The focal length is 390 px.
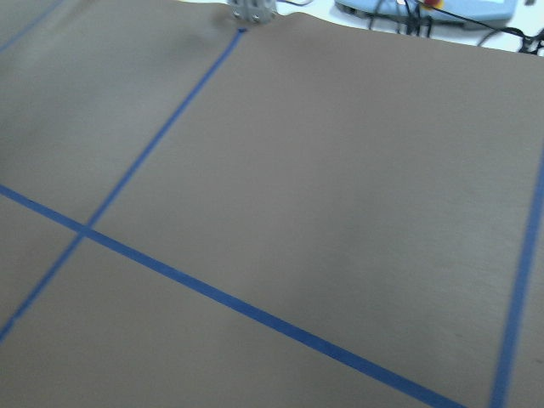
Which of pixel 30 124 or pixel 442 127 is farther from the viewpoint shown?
pixel 30 124

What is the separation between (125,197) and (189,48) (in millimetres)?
259

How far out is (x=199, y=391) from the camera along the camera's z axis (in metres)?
0.305

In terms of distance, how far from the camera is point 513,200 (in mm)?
353

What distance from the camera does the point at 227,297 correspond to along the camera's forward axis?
345mm

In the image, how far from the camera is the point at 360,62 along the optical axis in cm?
48.8

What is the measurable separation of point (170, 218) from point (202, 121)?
137 mm

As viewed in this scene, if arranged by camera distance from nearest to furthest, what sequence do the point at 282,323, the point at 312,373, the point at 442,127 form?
the point at 312,373, the point at 282,323, the point at 442,127

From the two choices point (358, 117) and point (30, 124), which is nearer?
point (358, 117)

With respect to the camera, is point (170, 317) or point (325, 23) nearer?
point (170, 317)

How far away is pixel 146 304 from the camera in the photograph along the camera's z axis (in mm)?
353

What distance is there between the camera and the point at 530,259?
321 mm

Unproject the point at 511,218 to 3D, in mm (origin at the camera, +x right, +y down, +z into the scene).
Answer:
(208, 14, 343)

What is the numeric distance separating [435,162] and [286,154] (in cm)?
15.2

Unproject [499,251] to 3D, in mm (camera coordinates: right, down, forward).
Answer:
(190, 41, 329)

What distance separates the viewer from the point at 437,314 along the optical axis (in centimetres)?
30.9

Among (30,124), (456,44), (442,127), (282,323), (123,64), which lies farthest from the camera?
(123,64)

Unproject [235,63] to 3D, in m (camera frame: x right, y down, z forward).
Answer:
(-0.050, -0.187, 0.527)

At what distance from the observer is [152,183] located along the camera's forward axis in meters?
0.433

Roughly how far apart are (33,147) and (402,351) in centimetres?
48.5

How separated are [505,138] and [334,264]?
0.716ft

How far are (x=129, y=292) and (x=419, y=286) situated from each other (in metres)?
0.256

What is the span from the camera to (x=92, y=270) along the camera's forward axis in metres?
0.382
